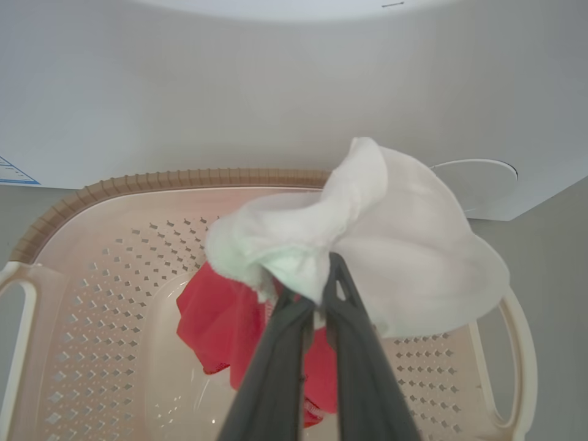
[request] distance camera the spot at column 523, row 231
No need to be exact. Tell me briefly.
[reply] Looks like 16 inches.
[request] Which of the spot at column 8, row 125 and the spot at column 54, row 70 is at the greater distance from the camera? Tell me briefly.
[reply] Probably the spot at column 8, row 125.
[request] Which is farther from the spot the photo was taken from, the spot at column 394, row 75 or the spot at column 433, row 32? Tell me briefly.
[reply] The spot at column 394, row 75 is further away.
[request] Which is nearest the camera out of the spot at column 548, row 348 and the spot at column 418, row 130? Tell me briefly.
[reply] It's the spot at column 418, row 130.
[request] In three-dimensional space, how far apart are the spot at column 523, row 231 and the spot at column 54, row 70? No need to be exact. Tell me briefly.
[reply] 21 inches or so.
